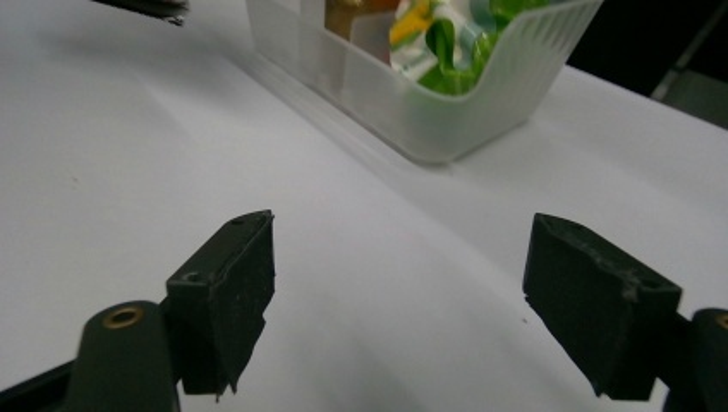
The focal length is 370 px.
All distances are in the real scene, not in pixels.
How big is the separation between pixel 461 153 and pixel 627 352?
172 millimetres

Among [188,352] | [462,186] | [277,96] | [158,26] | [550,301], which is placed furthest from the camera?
[158,26]

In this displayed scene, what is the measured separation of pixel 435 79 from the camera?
0.199 meters

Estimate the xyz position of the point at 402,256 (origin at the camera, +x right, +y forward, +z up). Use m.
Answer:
(0.019, 0.178, -0.024)

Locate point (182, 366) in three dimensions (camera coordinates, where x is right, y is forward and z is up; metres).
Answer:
(-0.033, 0.068, -0.030)

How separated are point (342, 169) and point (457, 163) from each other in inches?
2.89

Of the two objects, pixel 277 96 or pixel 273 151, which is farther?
pixel 277 96

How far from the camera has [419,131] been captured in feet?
0.697

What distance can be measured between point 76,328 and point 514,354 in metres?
0.168

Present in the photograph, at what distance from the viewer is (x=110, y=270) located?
0.158 metres

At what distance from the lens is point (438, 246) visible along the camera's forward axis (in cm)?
18.4

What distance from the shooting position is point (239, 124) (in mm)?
243

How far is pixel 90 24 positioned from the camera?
327mm

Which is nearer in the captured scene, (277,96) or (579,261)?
(579,261)

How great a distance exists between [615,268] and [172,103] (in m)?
0.267

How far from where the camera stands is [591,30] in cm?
123.9

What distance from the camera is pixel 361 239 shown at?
183 millimetres

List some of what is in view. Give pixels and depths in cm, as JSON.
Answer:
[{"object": "bin", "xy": [447, 110], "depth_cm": 19.4}]
